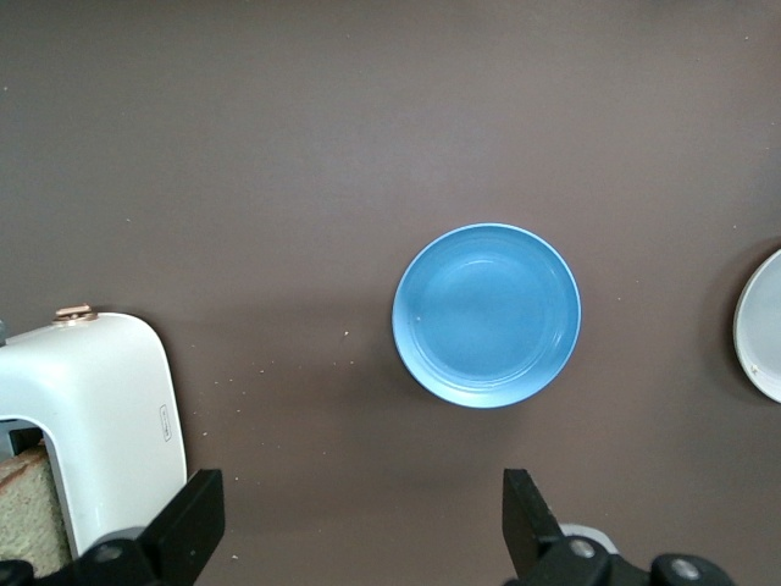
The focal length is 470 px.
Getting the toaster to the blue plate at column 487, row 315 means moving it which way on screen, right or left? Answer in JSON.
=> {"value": "right"}
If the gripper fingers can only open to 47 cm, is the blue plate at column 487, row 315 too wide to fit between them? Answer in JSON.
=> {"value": false}
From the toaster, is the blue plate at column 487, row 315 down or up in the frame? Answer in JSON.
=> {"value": "up"}
